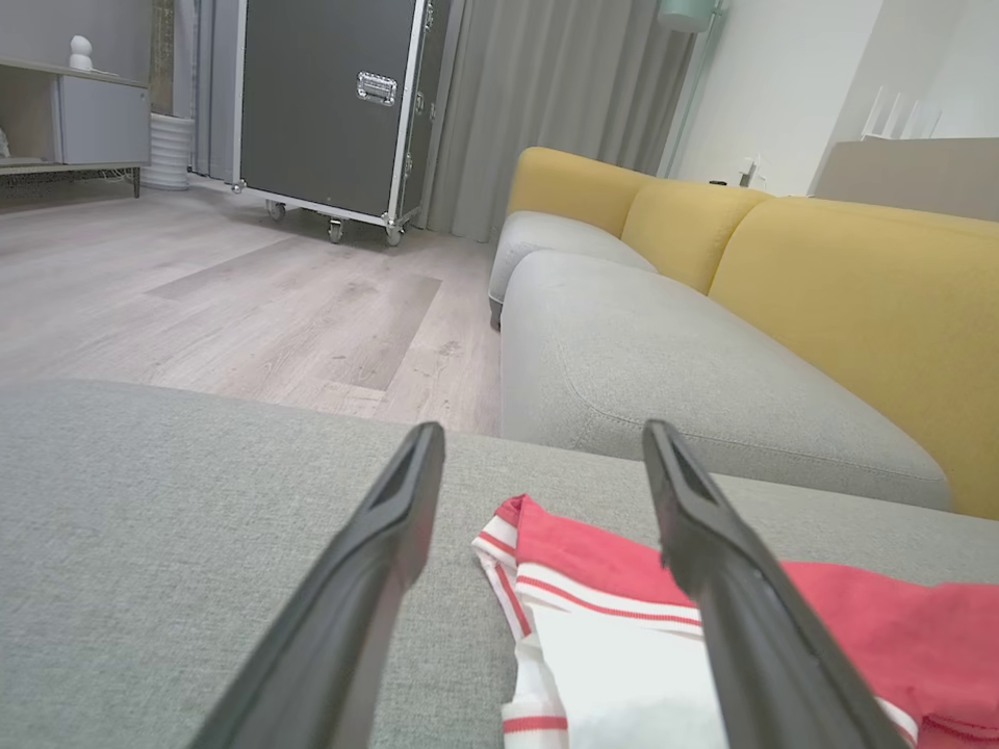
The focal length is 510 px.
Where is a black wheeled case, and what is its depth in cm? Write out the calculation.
Position in the image: (332, 95)
Endpoints: (241, 110), (414, 123)
Size in the image = sqrt((414 - 241)^2 + (123 - 110)^2) = 173 px
True size ≈ 71.1 cm
Depth = focal length * true size / size in the image = 510 * 71.1 / 173 = 209.6 cm
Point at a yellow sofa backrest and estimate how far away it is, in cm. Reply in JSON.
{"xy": [915, 313], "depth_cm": 81.9}
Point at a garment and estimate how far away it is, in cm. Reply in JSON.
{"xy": [582, 542], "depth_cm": 22.3}
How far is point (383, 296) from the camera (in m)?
1.797
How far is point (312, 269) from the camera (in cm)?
188.7
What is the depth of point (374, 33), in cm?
199.9
